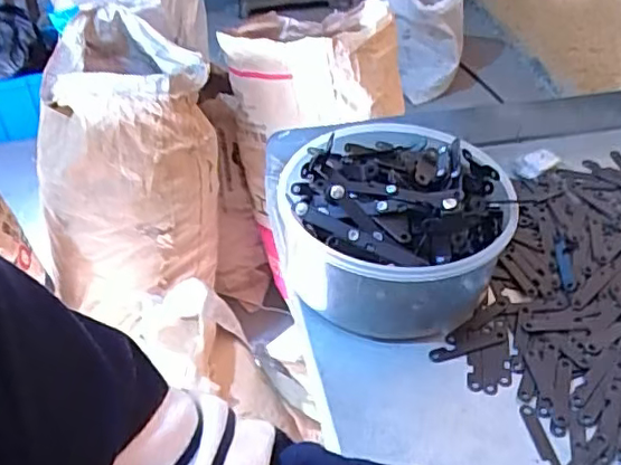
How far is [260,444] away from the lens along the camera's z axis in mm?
287

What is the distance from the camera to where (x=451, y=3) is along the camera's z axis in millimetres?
2346

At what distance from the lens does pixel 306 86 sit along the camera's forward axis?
1210mm

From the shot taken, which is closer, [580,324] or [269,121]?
[580,324]

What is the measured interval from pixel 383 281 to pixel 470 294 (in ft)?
0.21

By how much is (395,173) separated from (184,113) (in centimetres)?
72.5

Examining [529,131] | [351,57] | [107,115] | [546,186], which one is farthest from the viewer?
[351,57]

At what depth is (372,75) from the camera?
124.4cm

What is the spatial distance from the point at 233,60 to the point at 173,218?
33.7cm

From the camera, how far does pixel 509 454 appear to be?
0.36 metres

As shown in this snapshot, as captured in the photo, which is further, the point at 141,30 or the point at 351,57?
the point at 141,30

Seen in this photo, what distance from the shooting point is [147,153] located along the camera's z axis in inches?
42.70

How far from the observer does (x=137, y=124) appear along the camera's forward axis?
105.1 cm

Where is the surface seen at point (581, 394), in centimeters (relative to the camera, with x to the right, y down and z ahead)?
(15.8, 9.4, 38.5)

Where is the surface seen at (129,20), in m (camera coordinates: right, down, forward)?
(-0.366, -0.428, 1.318)

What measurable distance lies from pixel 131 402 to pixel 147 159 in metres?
0.88

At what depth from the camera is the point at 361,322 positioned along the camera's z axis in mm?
412

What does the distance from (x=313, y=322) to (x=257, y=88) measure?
906mm

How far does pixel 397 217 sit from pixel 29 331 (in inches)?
9.09

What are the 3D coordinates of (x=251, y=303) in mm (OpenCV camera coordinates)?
(-141, 169, 1556)

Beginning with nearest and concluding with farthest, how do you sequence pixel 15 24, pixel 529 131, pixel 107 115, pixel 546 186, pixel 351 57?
pixel 546 186
pixel 529 131
pixel 107 115
pixel 351 57
pixel 15 24

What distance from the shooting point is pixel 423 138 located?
471 mm

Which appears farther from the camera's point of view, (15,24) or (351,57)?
(15,24)
